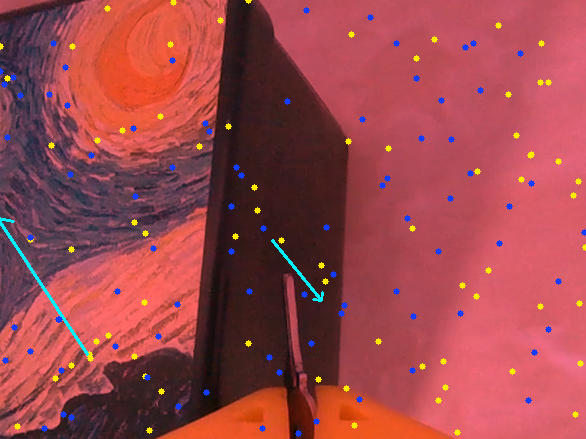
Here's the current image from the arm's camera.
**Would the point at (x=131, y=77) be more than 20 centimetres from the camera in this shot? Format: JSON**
{"estimate": false}

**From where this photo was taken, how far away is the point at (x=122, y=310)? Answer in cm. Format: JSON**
{"estimate_cm": 9.7}

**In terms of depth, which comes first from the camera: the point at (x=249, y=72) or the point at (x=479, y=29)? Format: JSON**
{"estimate": "point at (x=249, y=72)"}

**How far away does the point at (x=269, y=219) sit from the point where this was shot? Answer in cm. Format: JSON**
{"estimate_cm": 11.3}

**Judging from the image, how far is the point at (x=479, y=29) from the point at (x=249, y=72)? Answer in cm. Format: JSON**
{"estimate_cm": 10.5}

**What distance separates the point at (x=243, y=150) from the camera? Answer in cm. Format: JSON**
{"estimate_cm": 10.2}

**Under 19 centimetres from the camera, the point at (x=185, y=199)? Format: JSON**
{"estimate": true}

